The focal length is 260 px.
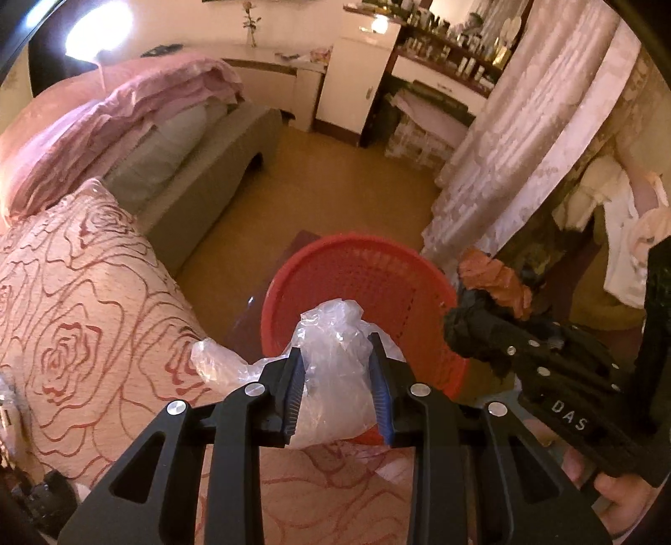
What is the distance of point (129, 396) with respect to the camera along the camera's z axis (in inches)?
4.33

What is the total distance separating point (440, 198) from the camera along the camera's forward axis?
1.038 meters

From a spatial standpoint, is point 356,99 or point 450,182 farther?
point 356,99

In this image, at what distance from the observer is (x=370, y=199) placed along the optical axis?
1.128 m

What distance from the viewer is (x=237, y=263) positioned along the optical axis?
837mm

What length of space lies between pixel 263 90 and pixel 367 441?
1.605 m

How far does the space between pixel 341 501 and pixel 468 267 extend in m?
0.161

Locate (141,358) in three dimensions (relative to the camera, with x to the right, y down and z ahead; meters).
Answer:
(-0.123, 0.050, 0.124)

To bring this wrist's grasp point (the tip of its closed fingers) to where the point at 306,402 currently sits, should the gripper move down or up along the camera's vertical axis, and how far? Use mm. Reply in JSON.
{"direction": "down", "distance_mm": 19}

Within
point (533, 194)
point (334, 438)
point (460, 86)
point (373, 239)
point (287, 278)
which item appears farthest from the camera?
point (460, 86)

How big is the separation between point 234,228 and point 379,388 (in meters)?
0.931

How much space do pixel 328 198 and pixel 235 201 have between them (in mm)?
392

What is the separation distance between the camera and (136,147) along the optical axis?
45.4 centimetres

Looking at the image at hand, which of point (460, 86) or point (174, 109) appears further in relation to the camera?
point (460, 86)

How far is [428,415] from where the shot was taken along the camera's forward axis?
2.46 inches

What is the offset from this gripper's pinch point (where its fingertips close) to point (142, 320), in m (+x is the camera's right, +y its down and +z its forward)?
(-0.127, -0.007, 0.005)

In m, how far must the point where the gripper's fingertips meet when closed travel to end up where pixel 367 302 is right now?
0.192

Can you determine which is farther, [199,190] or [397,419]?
[199,190]

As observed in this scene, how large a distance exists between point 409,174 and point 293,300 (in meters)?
1.301

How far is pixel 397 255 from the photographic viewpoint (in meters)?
0.282

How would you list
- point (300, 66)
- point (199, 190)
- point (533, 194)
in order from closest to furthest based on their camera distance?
1. point (533, 194)
2. point (199, 190)
3. point (300, 66)

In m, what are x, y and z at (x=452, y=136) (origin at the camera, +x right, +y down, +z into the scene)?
(0.620, -0.753, 1.112)

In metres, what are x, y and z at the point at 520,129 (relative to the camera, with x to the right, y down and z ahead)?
(0.491, -0.397, 0.467)

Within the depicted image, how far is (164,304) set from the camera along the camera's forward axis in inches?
5.96

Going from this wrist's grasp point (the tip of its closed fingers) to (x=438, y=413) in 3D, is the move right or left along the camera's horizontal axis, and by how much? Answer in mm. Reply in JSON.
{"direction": "right", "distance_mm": 30}

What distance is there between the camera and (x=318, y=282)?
281 millimetres

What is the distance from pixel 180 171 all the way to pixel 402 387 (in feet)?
2.702
